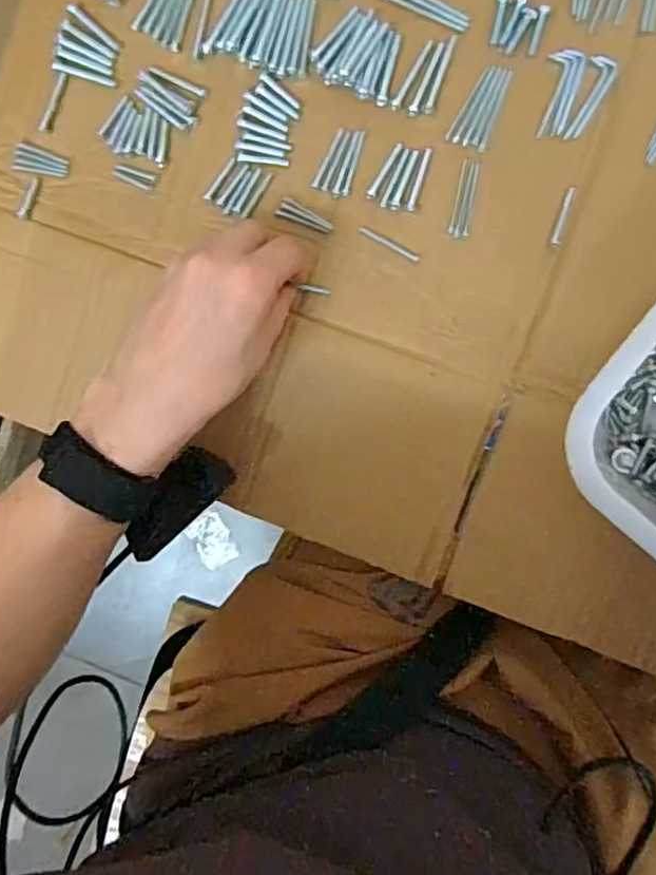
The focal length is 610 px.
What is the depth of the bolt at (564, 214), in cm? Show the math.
Endpoints: (572, 187), (552, 248)
Real span ≈ 3.9 cm
Span in pixels = sqrt((572 - 552)^2 + (248 - 187)^2) = 64 px
Distance = focal length * real span / span in pixels = 610 * 3.9 / 64 = 37.2 cm
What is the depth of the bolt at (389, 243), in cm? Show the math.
Endpoints: (360, 227), (419, 261)
Real span ≈ 4.3 cm
Span in pixels = sqrt((419 - 360)^2 + (261 - 227)^2) = 68 px
Distance = focal length * real span / span in pixels = 610 * 4.3 / 68 = 38.6 cm
